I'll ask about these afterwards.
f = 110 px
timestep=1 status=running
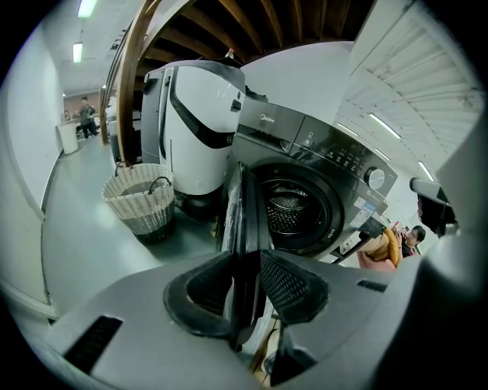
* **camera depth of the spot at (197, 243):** 76.0cm
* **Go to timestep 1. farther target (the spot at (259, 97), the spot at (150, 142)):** the spot at (259, 97)
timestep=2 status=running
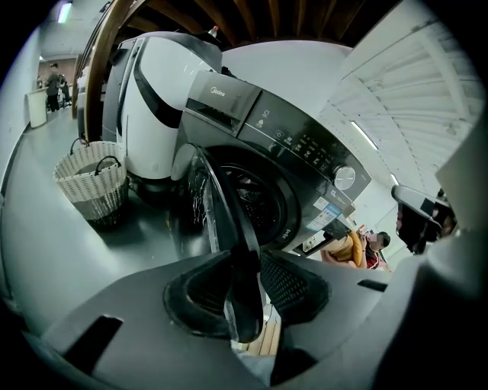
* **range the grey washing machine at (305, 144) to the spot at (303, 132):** 2.7cm
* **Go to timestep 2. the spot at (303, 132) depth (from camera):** 23.0cm
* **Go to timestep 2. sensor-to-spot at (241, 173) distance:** 33.4cm
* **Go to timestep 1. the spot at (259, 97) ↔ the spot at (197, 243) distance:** 150.9cm
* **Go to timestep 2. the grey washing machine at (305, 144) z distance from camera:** 24.0cm
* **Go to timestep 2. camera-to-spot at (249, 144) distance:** 27.5cm
